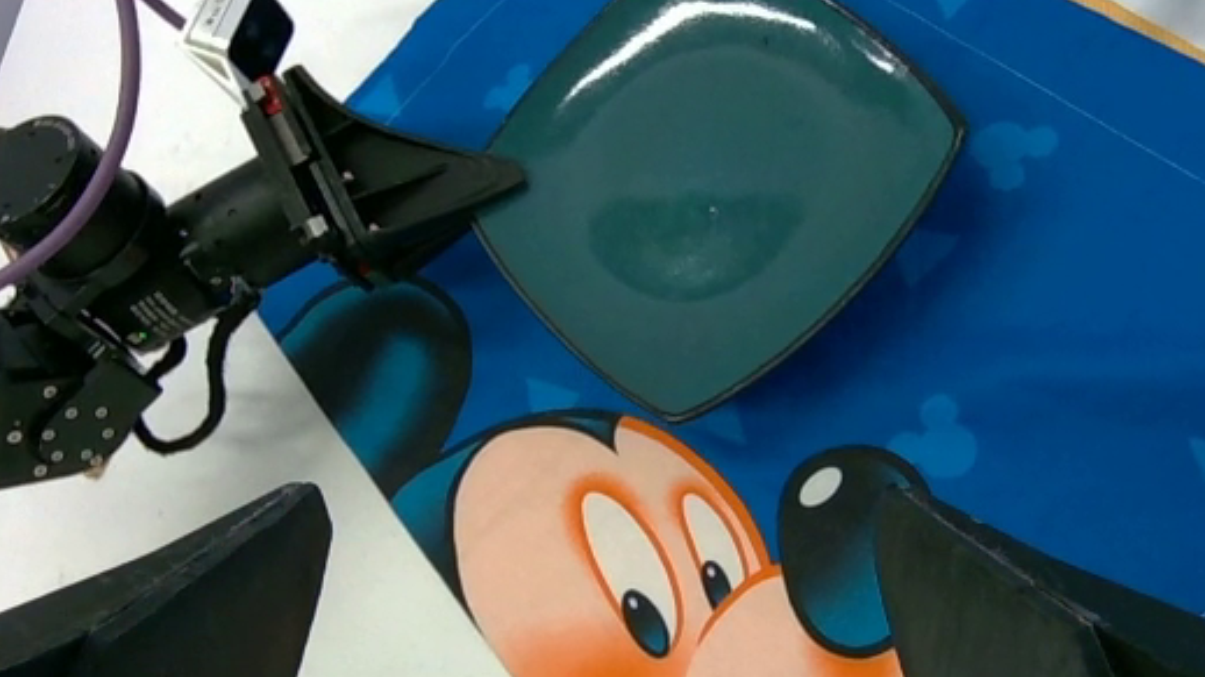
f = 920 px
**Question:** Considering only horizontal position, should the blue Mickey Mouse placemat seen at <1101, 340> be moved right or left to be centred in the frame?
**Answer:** Left

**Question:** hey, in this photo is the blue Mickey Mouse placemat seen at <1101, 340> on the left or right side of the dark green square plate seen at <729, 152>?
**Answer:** Right

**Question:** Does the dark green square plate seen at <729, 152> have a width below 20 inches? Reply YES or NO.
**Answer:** YES

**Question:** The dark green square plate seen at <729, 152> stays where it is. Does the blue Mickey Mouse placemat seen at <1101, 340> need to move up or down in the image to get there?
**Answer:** Up

